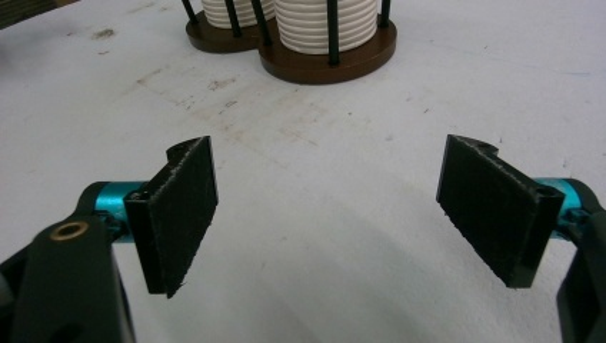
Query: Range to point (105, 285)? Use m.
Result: Approx. 0.051 m.
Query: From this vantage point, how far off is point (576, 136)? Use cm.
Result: Approx. 15.5 cm.
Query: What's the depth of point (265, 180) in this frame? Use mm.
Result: Approx. 163 mm.
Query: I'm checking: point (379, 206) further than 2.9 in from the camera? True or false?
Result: True.
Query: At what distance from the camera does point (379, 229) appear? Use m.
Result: Approx. 0.135 m.
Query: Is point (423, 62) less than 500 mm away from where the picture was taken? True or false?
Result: True.
